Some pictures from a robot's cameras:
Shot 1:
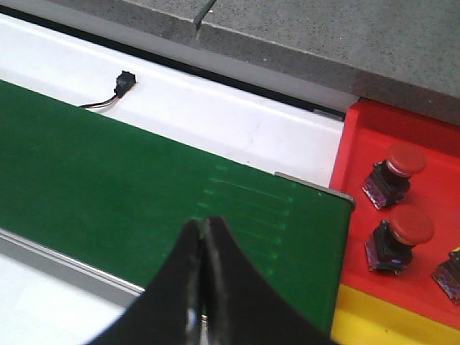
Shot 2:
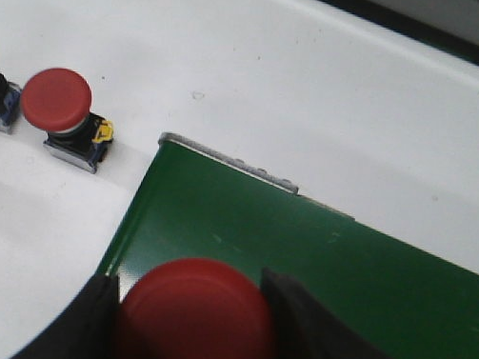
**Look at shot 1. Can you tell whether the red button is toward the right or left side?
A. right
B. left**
A. right

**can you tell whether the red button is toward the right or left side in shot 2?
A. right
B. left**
B. left

